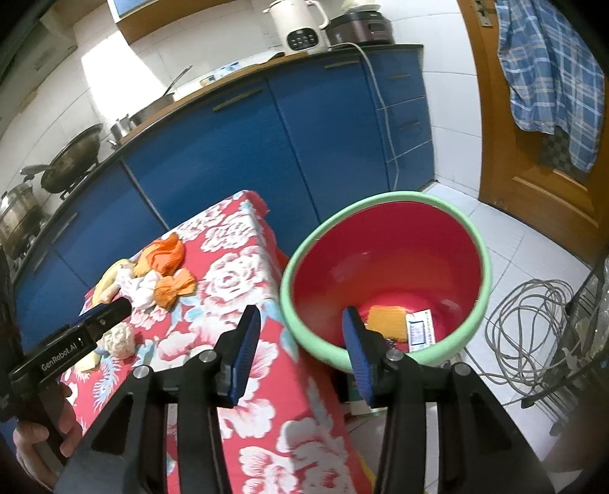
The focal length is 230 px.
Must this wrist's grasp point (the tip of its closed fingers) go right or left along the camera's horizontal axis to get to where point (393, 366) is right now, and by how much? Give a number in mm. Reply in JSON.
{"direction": "right", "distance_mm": 31}

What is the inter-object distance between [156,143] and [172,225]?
0.835 ft

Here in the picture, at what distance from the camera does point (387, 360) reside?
0.241ft

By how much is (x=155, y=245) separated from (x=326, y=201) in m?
0.63

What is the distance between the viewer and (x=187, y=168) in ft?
1.87

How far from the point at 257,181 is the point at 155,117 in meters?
0.37

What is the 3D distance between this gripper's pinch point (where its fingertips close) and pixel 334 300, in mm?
273

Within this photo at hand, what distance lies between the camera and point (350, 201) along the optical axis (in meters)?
0.92

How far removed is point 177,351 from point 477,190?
133.0cm

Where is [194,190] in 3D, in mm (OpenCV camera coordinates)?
(-315, -180, 612)

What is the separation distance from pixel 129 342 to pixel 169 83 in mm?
1096

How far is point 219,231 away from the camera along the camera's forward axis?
38.5cm

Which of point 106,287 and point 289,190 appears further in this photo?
point 289,190

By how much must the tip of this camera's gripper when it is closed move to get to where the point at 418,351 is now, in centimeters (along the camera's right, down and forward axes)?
(9.2, 4.4, 3.0)

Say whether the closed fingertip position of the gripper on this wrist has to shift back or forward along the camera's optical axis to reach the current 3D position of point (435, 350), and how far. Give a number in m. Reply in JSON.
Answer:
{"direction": "forward", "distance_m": 0.025}

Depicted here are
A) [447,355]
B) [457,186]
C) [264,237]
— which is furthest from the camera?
[457,186]

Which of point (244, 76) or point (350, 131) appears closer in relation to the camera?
point (244, 76)

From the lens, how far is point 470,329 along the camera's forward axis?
15.5 cm

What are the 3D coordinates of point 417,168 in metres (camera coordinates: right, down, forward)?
(0.575, -0.419, 1.022)

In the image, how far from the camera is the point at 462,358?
0.53m

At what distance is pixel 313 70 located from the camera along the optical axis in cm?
57.9

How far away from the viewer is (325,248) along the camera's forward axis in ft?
1.12

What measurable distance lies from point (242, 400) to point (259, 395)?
17 mm

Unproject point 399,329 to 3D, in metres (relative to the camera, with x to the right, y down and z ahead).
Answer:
(0.181, 0.146, 0.395)

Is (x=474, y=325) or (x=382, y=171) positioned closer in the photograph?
(x=474, y=325)

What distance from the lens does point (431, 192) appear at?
1.10 metres

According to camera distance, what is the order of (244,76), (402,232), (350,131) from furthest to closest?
1. (350,131)
2. (244,76)
3. (402,232)
